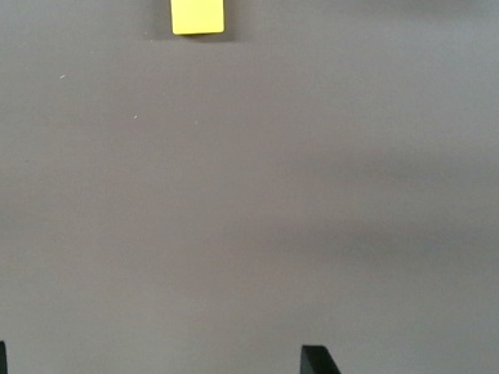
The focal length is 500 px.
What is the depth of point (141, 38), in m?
0.524
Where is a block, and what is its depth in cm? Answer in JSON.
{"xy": [197, 5], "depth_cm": 47.3}
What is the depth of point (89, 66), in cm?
53.4
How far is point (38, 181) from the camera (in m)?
0.572
